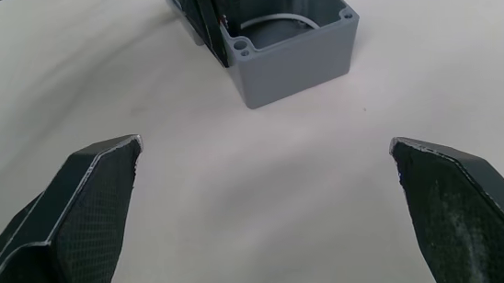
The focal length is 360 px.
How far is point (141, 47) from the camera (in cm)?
27.6
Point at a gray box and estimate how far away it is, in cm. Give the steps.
Pixel: (292, 46)
Edges: (221, 31), (355, 35)
Size in the image = √((355 - 221)² + (35 - 31)²) = 134 px
Physical size ≈ 7.4 cm
Depth = focal length · physical size / size in the image = 360 · 7.4 / 134 = 19.9 cm
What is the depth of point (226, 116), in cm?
22.1
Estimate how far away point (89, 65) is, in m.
0.273
